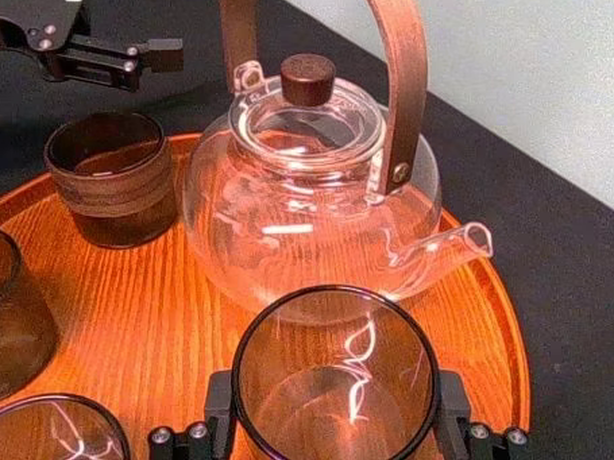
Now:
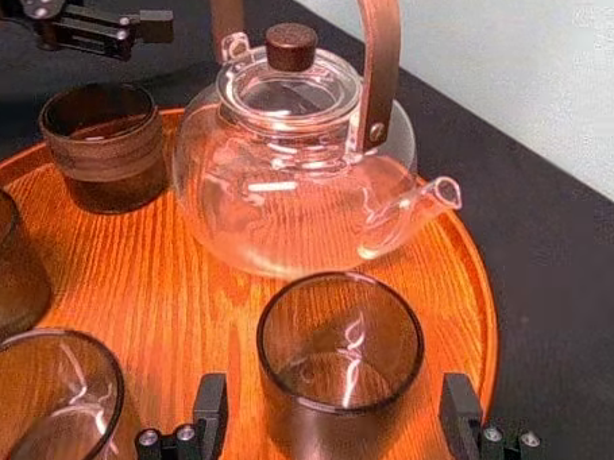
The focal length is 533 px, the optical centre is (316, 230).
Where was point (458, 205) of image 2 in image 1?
[489, 253]
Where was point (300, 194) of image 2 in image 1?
[317, 235]
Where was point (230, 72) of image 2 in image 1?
[243, 102]
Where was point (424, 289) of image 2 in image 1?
[449, 331]
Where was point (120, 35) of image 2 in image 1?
[128, 67]
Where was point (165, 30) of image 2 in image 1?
[174, 59]
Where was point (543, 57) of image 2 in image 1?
[571, 78]
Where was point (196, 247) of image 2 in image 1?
[208, 286]
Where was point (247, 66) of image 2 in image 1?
[261, 97]
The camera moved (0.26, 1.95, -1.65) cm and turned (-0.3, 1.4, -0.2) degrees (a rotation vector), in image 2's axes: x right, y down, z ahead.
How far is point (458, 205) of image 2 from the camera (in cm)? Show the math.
Same point in image 1: (489, 253)
Lens distortion: small
With the camera's turn undone = (489, 253) rotated by (0.3, -1.4, 0.2) degrees = (475, 251)
Parallax in y = 251 - 205 = 46 px
Pixels from centre = 251 - 230 = 21 px
Depth = (focal length * move down - pixels from centre * move ahead) / parallax = (533 * 1.95 - 21 * (-1.65)) / 46 = (1039.35 - (-34.65)) / 46 = 1074 / 46 = 23.3 cm
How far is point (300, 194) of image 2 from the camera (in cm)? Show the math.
Same point in image 1: (317, 235)
Lens distortion: small
With the camera's turn undone = (317, 235) rotated by (0.3, -1.4, 0.2) degrees = (304, 232)
Parallax in y = 232 - 194 = 38 px
Pixels from centre = 232 - 230 = 2 px
Depth = (focal length * move down - pixels from centre * move ahead) / parallax = (533 * 1.95 - 2 * (-1.65)) / 38 = (1039.35 - (-3.3)) / 38 = 1042.65 / 38 = 27.4 cm
